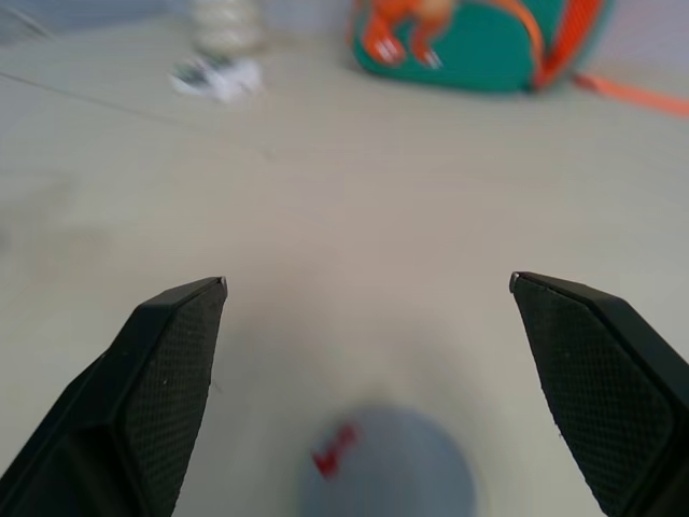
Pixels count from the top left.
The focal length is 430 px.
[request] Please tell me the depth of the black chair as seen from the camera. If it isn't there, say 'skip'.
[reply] skip
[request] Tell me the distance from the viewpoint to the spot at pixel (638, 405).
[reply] 6.2 cm
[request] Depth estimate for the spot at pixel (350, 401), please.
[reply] 16.4 cm
